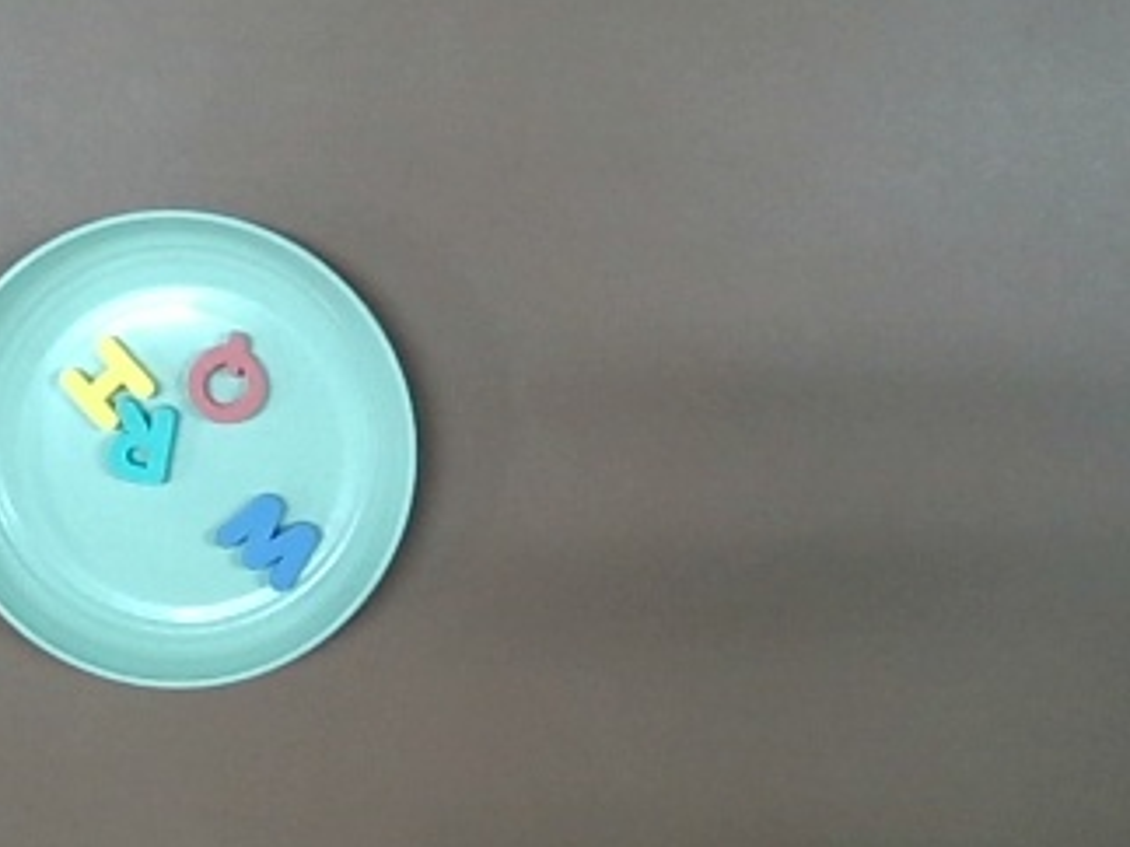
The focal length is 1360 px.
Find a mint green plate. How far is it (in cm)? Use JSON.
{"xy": [96, 561], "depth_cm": 58.5}
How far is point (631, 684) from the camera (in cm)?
60.9
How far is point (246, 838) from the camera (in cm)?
61.3
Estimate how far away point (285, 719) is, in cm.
60.6
